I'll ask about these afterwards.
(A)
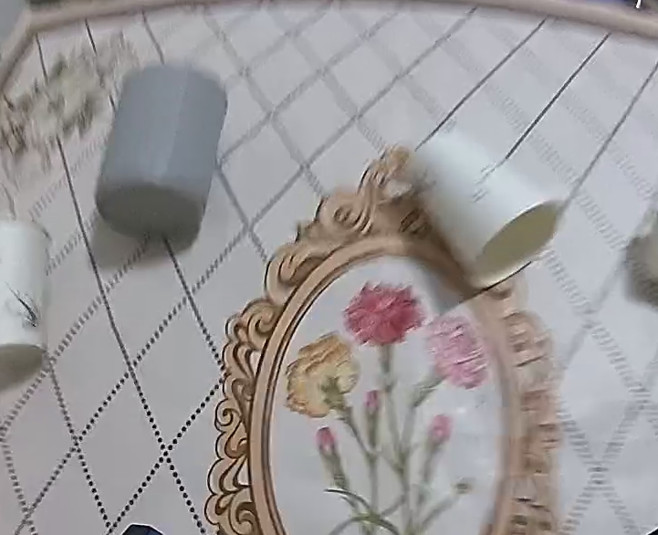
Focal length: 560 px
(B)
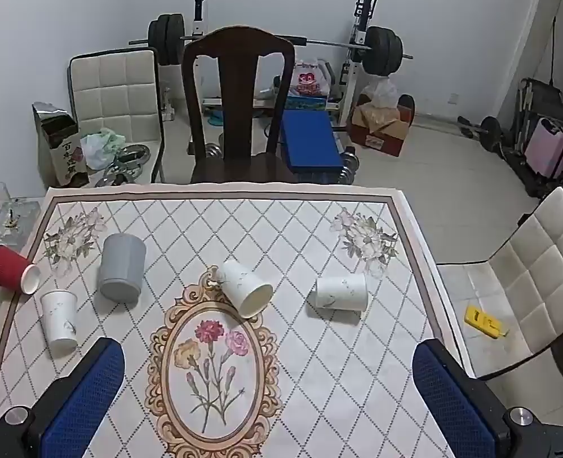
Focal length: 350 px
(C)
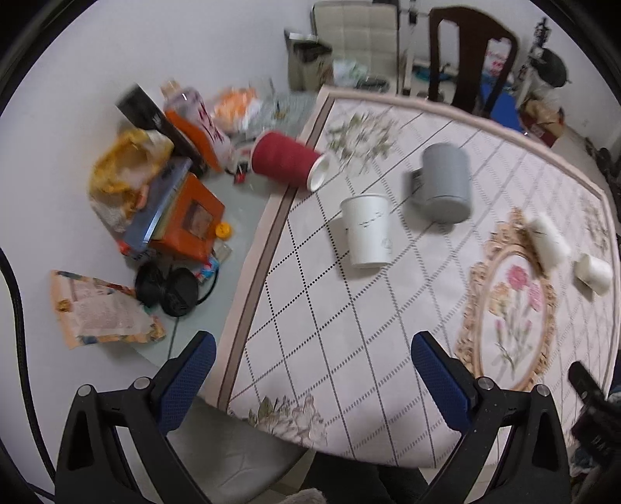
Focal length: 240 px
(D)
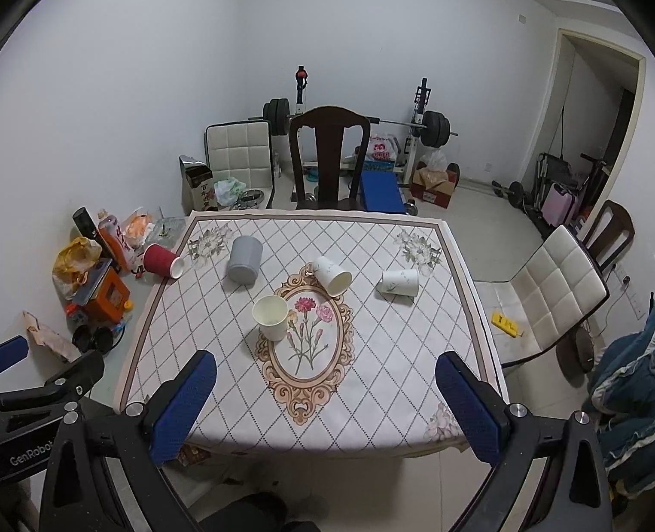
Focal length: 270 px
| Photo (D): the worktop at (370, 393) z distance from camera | 49.0 cm |
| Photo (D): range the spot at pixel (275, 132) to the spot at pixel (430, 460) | 237.0 cm |
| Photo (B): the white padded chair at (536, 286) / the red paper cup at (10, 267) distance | 143.5 cm |
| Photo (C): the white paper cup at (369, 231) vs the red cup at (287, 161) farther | the red cup |
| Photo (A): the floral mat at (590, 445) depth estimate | 31.4 cm |
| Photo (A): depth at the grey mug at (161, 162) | 34.9 cm |
